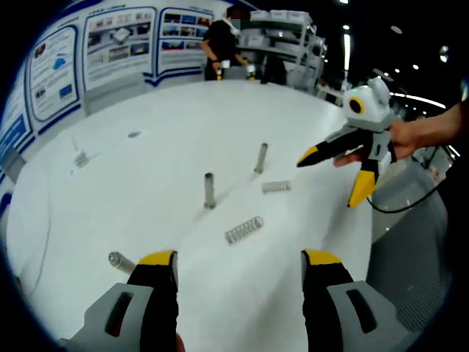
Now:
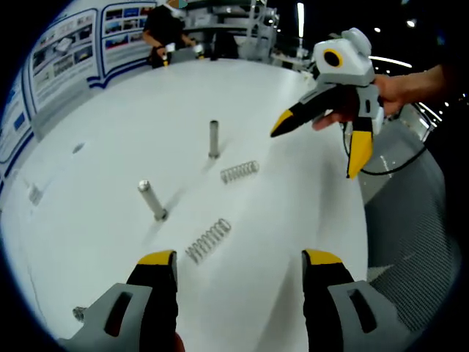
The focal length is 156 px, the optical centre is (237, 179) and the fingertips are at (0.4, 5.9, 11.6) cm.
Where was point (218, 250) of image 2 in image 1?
[249, 239]
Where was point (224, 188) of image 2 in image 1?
[262, 196]
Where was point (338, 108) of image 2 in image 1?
[356, 150]
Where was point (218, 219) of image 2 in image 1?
[255, 216]
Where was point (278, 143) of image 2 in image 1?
[304, 172]
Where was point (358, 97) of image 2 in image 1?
[373, 141]
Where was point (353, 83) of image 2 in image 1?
[370, 128]
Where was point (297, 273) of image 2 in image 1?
[296, 273]
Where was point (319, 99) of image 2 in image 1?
[342, 140]
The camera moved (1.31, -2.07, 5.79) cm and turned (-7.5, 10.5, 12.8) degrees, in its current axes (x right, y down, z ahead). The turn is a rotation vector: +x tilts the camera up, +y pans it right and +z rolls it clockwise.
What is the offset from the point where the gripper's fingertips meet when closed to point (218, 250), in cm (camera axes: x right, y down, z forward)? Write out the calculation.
In image 1: (249, 239)
Lens distortion: too large to triangulate
Depth by eye ≈ 14.3 cm
Right of the camera ≈ -1.9 cm
Down from the camera ≈ 7.1 cm
From the fingertips = (right, down, depth) − fingertips = (-1.9, 7.1, 14.3) − (0.4, 5.9, 11.6) = (-2.3, 1.2, 2.7) cm
If I closed now, would that point be between the fingertips? no
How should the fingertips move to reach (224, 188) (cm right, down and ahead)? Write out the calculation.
In image 1: (262, 196)
Lens distortion: small
Corrected for the turn = (262, 196) rotated by (7.5, -10.5, -12.8) degrees = (234, 173)
Parallax in y = 173 − 188 = -15 px
Pixels from centre = 173 − 179 = -6 px
Depth = (focal length × move down − pixels from centre × move ahead) ÷ parallax = (156 × (-2.07) − (-6) × 5.79) ÷ (-15) = (-322.92 − (-34.74)) ÷ (-15) = -288.18 ÷ (-15) = 19.2 cm
Right of the camera = (x − centre x) × depth ÷ focal length = (224 − 237) × 19.2 ÷ 156 = -1.6 cm
Down from the camera = (y − centre y) × depth ÷ focal length = (188 − 179) × 19.2 ÷ 156 = 1.1 cm
From the fingertips = (right, down, depth) − fingertips = (-1.6, 1.1, 19.2) − (0.4, 5.9, 11.6) = (-2.0, -4.8, 7.6) cm
If I closed now, would that point be between the fingertips? no
